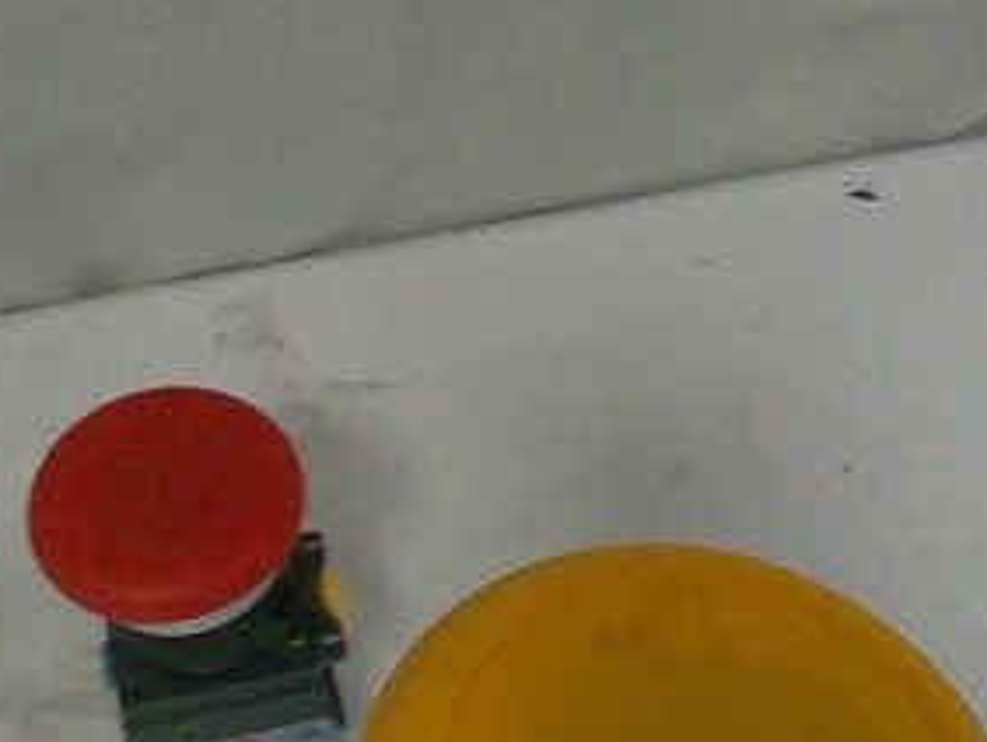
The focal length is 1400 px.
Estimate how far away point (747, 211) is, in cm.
32.1
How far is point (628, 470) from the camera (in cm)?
28.2
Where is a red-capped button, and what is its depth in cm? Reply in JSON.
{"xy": [166, 498], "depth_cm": 19.0}
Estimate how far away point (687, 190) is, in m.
0.33
